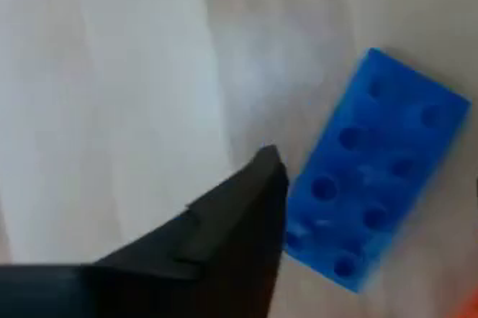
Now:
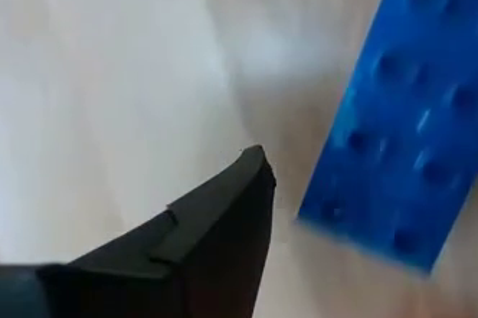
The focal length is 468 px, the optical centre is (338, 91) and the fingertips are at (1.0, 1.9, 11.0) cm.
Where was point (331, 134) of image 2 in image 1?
[300, 178]
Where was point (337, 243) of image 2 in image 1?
[295, 263]
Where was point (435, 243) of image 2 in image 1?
[368, 270]
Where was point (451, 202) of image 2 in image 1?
[383, 240]
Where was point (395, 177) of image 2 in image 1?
[344, 217]
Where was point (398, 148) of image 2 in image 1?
[348, 197]
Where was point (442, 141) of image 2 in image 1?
[382, 194]
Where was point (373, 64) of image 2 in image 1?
[338, 132]
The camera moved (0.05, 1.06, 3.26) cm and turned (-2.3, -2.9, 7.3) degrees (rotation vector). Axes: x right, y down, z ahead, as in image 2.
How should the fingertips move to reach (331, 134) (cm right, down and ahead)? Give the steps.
Same point in image 1: (300, 178)
Lens distortion: small
With the camera's turn undone = (300, 178) rotated by (2.3, 2.9, -7.3) degrees = (334, 161)
Parallax in y = 161 - 134 = 27 px
Pixels from centre = 161 - 91 = 70 px
Depth = (focal length * move down - pixels from centre * move ahead) / parallax = (468 * 1.06 - 70 * 3.26) / 27 = (496.08 - 228.2) / 27 = 267.88 / 27 = 9.9 cm
Right of the camera = (x - centre x) * depth / focal length = (331 - 338) * 9.9 / 468 = -0.1 cm
Down from the camera = (y - centre y) * depth / focal length = (134 - 91) * 9.9 / 468 = 0.9 cm
Offset = (right, down, depth) - fingertips = (-0.1, 0.9, 9.9) - (1.0, 1.9, 11.0) = (-1.1, -1.0, -1.1) cm
If I closed now, would that point be between the fingertips? maybe
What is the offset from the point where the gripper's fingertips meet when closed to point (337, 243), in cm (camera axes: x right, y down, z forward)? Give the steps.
Same point in image 1: (295, 263)
Lens distortion: small
With the camera's turn undone = (295, 263) rotated by (2.3, 2.9, -7.3) degrees = (340, 244)
Parallax in x = 340 - 337 = 3 px, too small to triangulate
Depth ~ 11.9 cm
Right of the camera = (x - centre x) * depth / focal length = (337 - 338) * 11.9 / 468 = 0.0 cm
Down from the camera = (y - centre y) * depth / focal length = (243 - 91) * 11.9 / 468 = 3.9 cm
Offset = (right, down, depth) - fingertips = (0.0, 3.9, 11.9) - (1.0, 1.9, 11.0) = (-1.0, 2.0, 0.9) cm
If I closed now, would that point be between the fingertips? no
